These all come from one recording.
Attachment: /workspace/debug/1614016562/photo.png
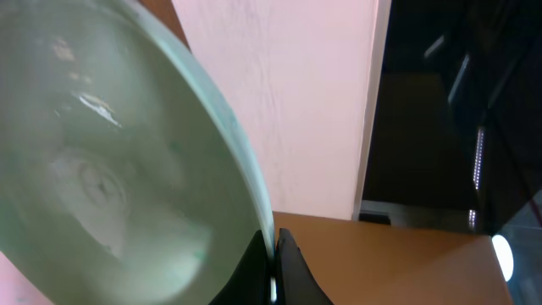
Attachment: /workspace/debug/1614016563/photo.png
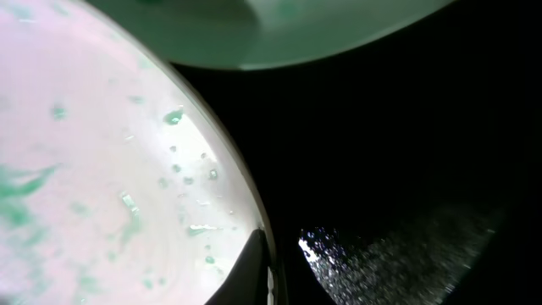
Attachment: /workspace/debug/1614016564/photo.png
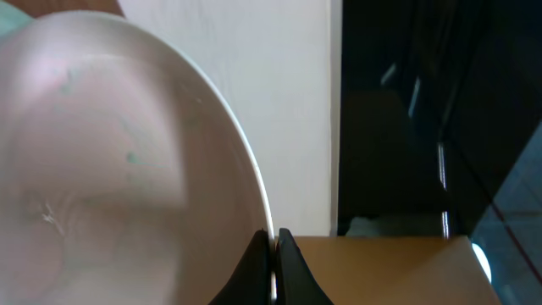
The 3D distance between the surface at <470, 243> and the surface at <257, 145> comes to 28.5 inches.
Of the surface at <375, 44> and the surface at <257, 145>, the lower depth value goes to the surface at <375, 44>.
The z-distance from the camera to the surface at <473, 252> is 31.5 inches.
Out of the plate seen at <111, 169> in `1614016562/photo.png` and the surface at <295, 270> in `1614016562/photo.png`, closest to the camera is the surface at <295, 270> in `1614016562/photo.png`.
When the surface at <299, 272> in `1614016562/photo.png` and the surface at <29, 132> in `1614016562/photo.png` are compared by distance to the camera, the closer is the surface at <299, 272> in `1614016562/photo.png`.
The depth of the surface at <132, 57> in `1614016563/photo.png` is 4.0 inches.
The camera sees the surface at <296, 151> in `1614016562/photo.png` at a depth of 28.3 inches.
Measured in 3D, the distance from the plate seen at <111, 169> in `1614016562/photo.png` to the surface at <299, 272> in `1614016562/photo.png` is 3.9 inches.
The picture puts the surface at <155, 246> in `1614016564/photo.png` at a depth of 5.4 inches.
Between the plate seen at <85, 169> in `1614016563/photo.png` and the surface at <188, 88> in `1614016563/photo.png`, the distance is 2.5 inches.
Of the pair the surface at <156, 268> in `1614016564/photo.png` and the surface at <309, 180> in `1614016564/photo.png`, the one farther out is the surface at <309, 180> in `1614016564/photo.png`.
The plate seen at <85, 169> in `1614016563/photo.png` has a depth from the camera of 4.8 inches.
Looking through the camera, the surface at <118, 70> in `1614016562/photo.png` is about 4.1 inches away.
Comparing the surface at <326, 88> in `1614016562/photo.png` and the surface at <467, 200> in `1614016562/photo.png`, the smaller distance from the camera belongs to the surface at <326, 88> in `1614016562/photo.png`.
